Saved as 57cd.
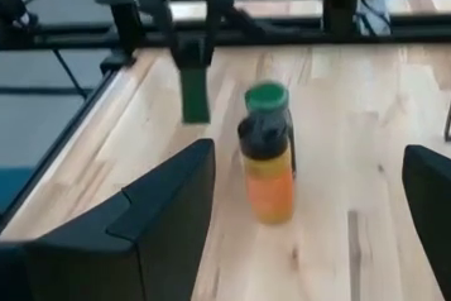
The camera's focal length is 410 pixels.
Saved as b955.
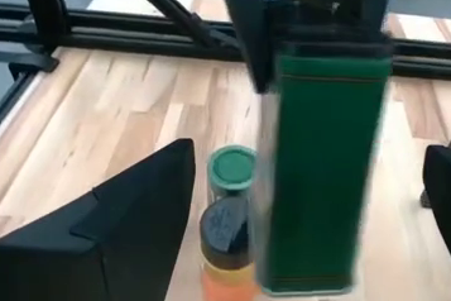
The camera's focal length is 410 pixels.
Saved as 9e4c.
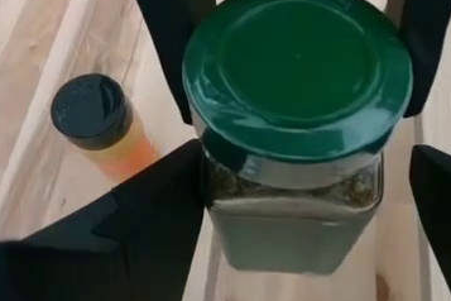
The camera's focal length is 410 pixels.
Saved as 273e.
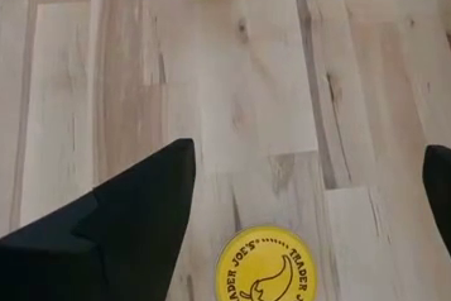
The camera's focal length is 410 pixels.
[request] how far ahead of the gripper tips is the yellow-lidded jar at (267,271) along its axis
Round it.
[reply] Roughly 0.05 m ahead of the tips.
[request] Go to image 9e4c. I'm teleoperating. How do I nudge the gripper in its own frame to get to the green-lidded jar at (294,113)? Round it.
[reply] About 0.01 m to the left, 0.03 m up and 0.03 m back.
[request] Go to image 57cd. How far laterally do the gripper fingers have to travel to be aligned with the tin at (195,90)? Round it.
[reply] Just about 0.09 m to the left.
